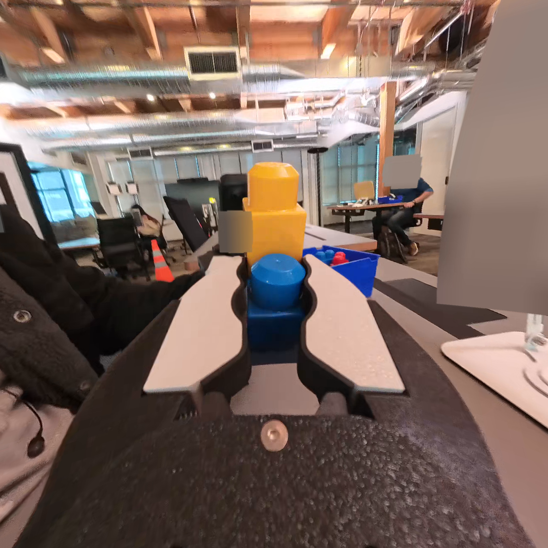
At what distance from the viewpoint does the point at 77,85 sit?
116.96 inches

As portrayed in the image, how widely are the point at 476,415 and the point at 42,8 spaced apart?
4.739m

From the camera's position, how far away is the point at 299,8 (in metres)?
2.923

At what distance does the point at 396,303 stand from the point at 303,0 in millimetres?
3516

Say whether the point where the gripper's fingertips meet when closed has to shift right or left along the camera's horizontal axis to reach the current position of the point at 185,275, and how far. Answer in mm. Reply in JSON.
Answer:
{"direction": "left", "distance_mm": 148}

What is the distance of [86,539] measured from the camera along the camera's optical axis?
37mm

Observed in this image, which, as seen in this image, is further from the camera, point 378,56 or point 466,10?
point 378,56

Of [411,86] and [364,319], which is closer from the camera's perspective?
[364,319]

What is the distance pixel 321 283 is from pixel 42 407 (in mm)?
368

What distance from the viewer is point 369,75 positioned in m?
3.388

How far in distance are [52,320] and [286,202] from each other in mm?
360

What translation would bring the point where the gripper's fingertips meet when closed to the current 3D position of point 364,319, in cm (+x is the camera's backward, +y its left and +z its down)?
(6.0, -3.3, 2.5)

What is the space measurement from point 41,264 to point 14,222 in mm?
64

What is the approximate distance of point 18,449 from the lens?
8.59 inches

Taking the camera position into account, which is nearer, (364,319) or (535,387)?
(364,319)

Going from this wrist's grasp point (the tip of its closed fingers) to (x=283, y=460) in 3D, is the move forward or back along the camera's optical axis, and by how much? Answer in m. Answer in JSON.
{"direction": "back", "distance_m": 0.098}

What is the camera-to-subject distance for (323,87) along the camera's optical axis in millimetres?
3529

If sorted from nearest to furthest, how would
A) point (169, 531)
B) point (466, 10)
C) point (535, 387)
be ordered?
point (169, 531) → point (535, 387) → point (466, 10)

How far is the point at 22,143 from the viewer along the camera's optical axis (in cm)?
425.5

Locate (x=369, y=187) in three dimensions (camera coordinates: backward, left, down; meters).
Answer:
(-3.219, -1.341, -1.213)

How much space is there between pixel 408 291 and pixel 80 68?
4.366m

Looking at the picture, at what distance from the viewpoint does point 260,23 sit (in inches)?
122.61

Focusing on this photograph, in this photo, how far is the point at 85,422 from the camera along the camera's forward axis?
0.055 meters

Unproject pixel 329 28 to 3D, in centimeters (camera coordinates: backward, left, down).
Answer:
(-306.6, -74.4, -327.2)

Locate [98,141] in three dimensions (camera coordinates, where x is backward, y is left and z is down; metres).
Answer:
(-4.881, 3.736, -2.815)

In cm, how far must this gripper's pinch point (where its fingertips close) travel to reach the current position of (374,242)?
87.1

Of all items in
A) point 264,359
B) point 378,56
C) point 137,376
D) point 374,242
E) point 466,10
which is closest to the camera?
point 137,376
